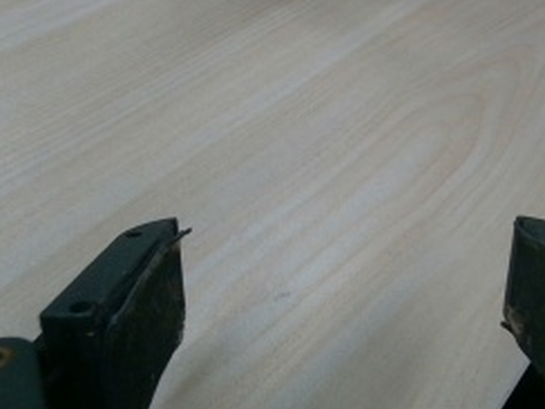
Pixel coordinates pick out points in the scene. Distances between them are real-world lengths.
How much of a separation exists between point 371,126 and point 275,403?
0.10 meters

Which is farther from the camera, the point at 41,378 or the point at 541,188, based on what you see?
the point at 541,188

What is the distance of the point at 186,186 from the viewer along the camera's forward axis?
0.15 metres

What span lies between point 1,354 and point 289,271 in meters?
0.08

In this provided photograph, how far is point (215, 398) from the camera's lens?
0.11 metres

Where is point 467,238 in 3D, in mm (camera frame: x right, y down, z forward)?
(59, 10, 142)

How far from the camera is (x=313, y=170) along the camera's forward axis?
153 millimetres

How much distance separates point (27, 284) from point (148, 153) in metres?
0.05

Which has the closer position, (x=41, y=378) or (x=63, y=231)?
(x=41, y=378)

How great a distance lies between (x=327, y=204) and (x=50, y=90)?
0.327 ft

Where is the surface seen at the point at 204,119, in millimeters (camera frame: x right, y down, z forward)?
(-22, -28, 162)

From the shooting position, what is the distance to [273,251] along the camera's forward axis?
0.447 feet

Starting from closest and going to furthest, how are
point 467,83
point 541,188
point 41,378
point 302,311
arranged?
point 41,378
point 302,311
point 541,188
point 467,83

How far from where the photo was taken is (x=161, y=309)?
8.4cm

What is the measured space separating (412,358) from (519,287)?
4.1cm

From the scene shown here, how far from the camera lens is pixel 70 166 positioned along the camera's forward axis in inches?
5.88

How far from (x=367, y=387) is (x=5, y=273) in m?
0.10

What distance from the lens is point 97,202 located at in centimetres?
14.3

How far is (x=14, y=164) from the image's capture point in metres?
0.15

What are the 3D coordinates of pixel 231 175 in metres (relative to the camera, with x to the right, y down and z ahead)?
(-0.012, -0.009, 0.150)

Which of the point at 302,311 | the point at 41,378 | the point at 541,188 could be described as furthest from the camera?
the point at 541,188

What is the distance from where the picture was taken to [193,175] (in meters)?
0.15

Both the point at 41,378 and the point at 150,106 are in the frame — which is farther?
the point at 150,106
